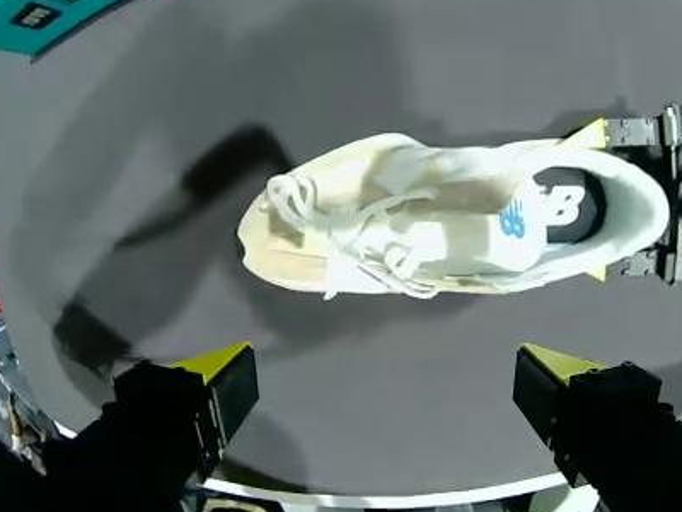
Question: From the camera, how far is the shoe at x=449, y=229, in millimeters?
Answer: Maybe 186 millimeters.

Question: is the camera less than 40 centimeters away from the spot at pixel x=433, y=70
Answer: Yes

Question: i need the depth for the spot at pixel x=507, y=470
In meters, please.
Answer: Its depth is about 0.345 meters.

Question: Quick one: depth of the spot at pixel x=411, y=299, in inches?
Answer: It's 11.8 inches away.

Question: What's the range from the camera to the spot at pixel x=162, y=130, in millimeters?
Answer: The spot at pixel x=162, y=130 sits about 300 millimeters away.

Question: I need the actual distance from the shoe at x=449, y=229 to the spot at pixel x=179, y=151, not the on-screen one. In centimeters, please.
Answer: Looks like 25.2 centimeters.

